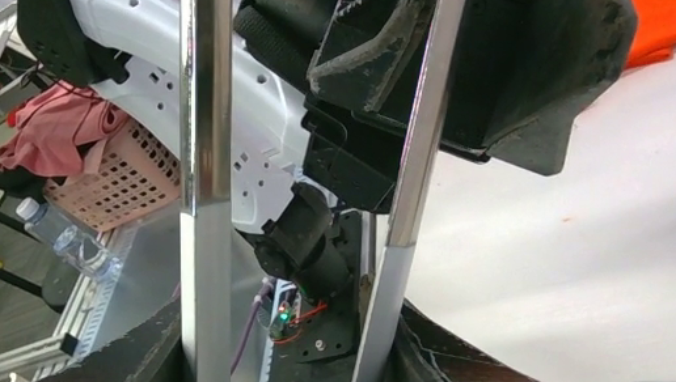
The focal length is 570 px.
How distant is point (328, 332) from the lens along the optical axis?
0.592m

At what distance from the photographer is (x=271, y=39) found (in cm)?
28.3

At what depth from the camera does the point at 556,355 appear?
468 mm

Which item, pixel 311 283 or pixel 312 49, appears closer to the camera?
pixel 312 49

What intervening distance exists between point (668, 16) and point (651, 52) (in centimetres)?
4.8

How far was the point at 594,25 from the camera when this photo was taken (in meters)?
0.121

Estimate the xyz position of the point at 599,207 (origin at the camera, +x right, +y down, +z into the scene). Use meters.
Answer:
(0.240, 0.016, 0.542)

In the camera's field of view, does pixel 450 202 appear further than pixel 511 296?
Yes

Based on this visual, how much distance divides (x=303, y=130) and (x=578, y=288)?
30.2 centimetres

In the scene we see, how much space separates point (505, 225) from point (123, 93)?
383 mm

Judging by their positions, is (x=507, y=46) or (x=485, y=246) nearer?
(x=507, y=46)

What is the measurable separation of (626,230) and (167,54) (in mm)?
410

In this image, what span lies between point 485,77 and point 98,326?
82.2cm

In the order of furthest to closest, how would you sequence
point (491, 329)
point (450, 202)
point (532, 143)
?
point (450, 202) → point (491, 329) → point (532, 143)

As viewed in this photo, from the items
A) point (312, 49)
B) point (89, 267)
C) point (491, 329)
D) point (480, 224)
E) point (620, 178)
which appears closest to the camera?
point (312, 49)

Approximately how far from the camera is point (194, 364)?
92 millimetres

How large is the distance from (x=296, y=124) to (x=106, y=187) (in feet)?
2.311

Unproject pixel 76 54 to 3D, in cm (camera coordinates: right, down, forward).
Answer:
(-18.2, -9.5, 38.5)

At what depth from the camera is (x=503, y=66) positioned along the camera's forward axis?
0.185 m

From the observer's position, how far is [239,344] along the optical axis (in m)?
0.653

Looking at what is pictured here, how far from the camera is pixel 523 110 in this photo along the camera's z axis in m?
0.153

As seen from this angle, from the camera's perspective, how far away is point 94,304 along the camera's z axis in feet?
2.953

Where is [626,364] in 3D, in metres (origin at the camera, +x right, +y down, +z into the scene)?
(0.217, 0.131, 0.436)
